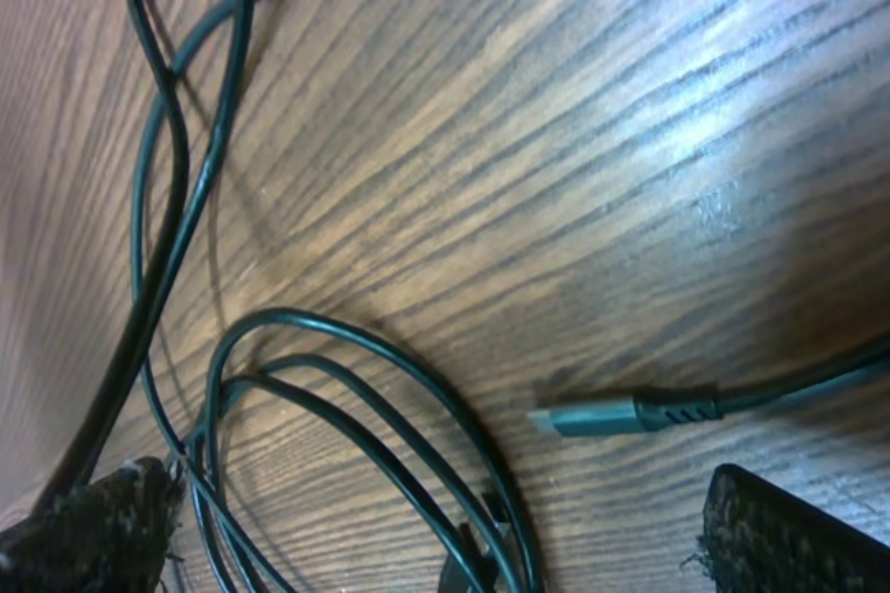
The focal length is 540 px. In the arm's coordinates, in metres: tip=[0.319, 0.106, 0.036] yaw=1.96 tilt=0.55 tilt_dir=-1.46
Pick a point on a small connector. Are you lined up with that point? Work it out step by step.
Small connector: at (656, 409)
Spot straight below the gripper: (541, 392)
Gap right in the image: about 0.027 m
Gap up in the image: about 0.004 m
Image right, in the arm's axes = (cos(yaw), sin(yaw)) = (cos(1.96), sin(1.96)) = (-0.379, 0.925)
Image up, in the arm's axes = (-sin(yaw), cos(yaw)) = (-0.925, -0.379)
Move = gap right * image right + gap up * image up = 0.027 * (-0.379, 0.925) + 0.004 * (-0.925, -0.379) = (-0.014, 0.023) m
Target = tip + move = (0.319, 0.106) + (-0.014, 0.023) = (0.305, 0.129) m
Length of the move = sqrt((-0.014)^2 + 0.023^2) = 0.027 m
Lined up (within 0.02 m)? 0.027 >= 0.02, so no
